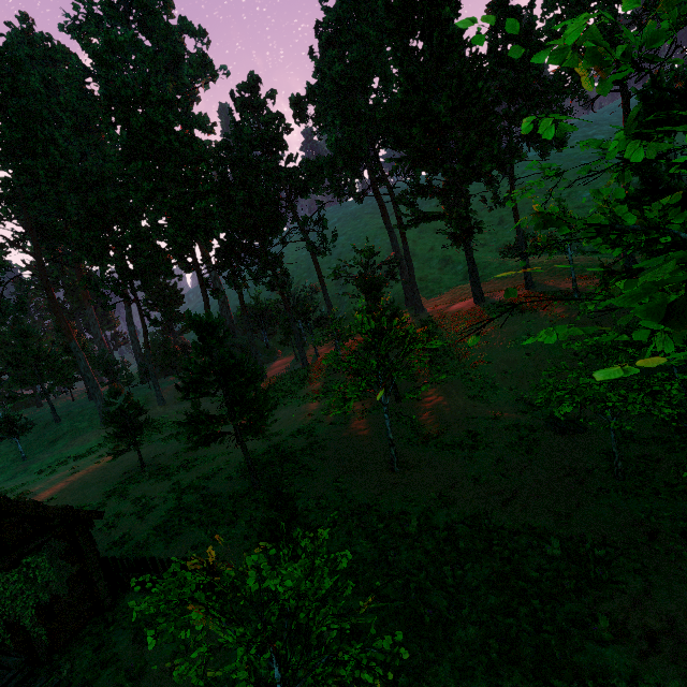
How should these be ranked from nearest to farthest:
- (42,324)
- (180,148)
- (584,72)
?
(584,72) → (180,148) → (42,324)

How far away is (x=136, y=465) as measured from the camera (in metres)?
25.3

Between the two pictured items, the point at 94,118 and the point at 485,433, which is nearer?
the point at 485,433

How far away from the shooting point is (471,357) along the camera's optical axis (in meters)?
25.2

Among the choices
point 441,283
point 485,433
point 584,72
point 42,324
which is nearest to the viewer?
point 584,72

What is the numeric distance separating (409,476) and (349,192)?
37.0 meters

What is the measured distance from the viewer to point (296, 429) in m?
22.6

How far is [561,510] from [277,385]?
85.6 feet

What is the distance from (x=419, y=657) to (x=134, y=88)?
43565 mm

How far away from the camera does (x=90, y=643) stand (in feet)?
36.1

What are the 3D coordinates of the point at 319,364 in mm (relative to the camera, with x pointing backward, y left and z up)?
(-35125, 2470, -2140)

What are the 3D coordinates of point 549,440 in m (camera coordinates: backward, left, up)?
(-15.84, -9.48, -4.48)

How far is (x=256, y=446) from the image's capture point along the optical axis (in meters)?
22.1

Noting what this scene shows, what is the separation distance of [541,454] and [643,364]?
15.3m

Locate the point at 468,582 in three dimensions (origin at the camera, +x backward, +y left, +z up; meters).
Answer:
(-9.98, -3.63, -6.94)

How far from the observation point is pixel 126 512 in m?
18.3

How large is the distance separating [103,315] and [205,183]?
175 ft

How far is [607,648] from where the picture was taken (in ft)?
24.9

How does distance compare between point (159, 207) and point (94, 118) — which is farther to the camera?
point (94, 118)

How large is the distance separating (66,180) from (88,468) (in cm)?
2795

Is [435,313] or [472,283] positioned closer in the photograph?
[472,283]

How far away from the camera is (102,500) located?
2048cm

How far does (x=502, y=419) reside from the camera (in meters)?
18.1
